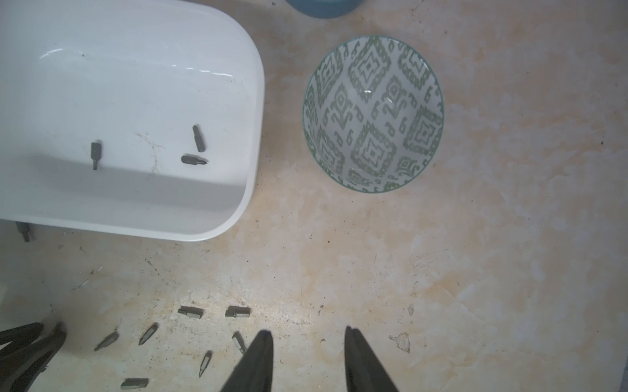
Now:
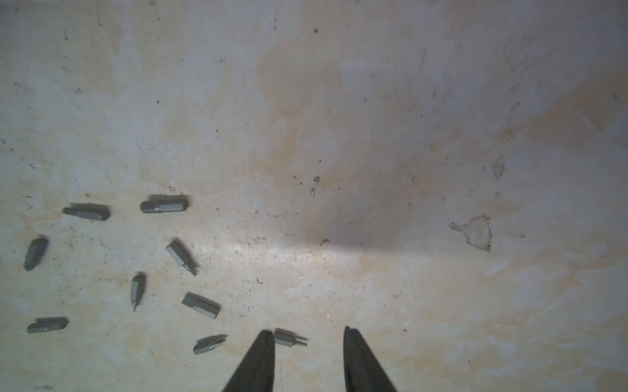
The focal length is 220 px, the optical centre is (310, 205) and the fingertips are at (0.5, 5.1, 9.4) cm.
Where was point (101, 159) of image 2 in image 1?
[208, 284]
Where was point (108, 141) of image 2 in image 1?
[215, 276]
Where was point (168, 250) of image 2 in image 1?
[233, 338]
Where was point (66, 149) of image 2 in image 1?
[190, 277]
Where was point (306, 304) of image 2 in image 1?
[307, 378]
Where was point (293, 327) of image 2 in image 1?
out of view
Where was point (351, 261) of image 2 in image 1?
[336, 353]
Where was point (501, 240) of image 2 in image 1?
[414, 347]
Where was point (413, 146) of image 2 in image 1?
[370, 295]
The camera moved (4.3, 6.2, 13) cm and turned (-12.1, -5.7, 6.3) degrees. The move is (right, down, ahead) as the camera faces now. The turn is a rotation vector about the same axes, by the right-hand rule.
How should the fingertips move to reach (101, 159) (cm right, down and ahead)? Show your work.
Match in image 1: (208, 284)
Lens distortion: small
Without the rotation = (208, 284) rotated by (12.1, 5.7, -6.3) degrees = (244, 241)
Disparity in x = 244 - 101 = 143 px
Pixels from centre = 244 - 310 = -66 px
Depth = (focal length * move right - pixels from centre * move ahead) / disparity = (220 * 4.3 - (-66) * 13) / 143 = (946 - (-858)) / 143 = 1804 / 143 = 12.6 cm
Right of the camera = (x - centre x) * depth / focal length = (101 - 310) * 12.6 / 220 = -12.0 cm
Down from the camera = (y - centre y) * depth / focal length = (159 - 205) * 12.6 / 220 = -2.6 cm
Offset = (right, down, depth) - fingertips = (-12.0, -2.6, 12.6) - (0.5, 5.1, 9.4) = (-12.5, -7.7, 3.2) cm
Would closing now pinch that exact spot? no
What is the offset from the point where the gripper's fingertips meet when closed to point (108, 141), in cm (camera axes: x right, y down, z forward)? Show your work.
Match in image 1: (215, 276)
Lens distortion: small
Without the rotation = (215, 276) rotated by (12.1, 5.7, -6.3) degrees = (249, 234)
Disparity in x = 249 - 108 = 141 px
Pixels from centre = 249 - 310 = -61 px
Depth = (focal length * move right - pixels from centre * move ahead) / disparity = (220 * 4.3 - (-61) * 13) / 141 = (946 - (-793)) / 141 = 1739 / 141 = 12.3 cm
Right of the camera ~ -11.3 cm
Down from the camera ~ -3.4 cm
Offset = (right, down, depth) - fingertips = (-11.3, -3.4, 12.3) - (0.5, 5.1, 9.4) = (-11.8, -8.5, 2.9) cm
Would closing now pinch that exact spot? no
